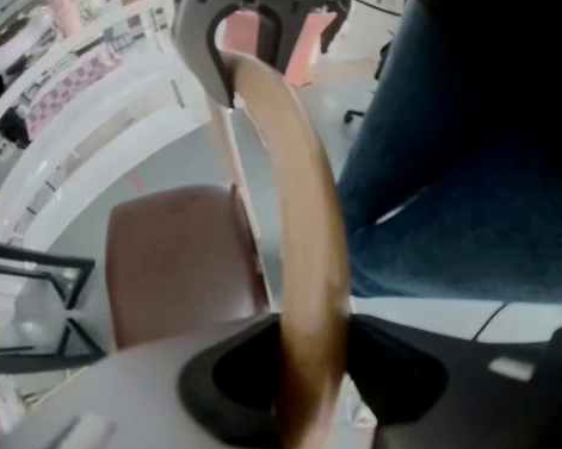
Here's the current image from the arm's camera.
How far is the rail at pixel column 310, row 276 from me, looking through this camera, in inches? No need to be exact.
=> I'd estimate 3 in.
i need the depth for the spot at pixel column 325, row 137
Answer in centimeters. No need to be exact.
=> About 97 cm.
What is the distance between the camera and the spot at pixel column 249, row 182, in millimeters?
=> The depth is 855 mm.
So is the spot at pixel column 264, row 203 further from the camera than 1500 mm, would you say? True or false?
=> False.
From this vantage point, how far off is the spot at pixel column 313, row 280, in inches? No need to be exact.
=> Maybe 3 in.
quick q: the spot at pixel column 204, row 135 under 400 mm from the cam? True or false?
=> False.
